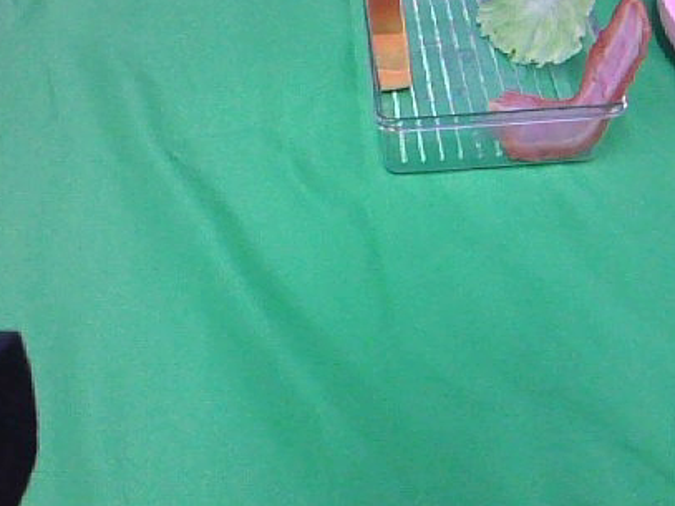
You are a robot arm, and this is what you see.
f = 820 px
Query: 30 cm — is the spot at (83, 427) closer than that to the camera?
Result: No.
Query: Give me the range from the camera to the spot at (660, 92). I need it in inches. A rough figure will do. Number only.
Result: 19
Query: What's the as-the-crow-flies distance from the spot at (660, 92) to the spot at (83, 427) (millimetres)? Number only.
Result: 372
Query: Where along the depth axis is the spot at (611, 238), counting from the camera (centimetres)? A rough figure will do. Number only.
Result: 43
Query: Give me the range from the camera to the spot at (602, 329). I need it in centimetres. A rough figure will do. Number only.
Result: 40
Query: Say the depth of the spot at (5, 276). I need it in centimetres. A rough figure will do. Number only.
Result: 43
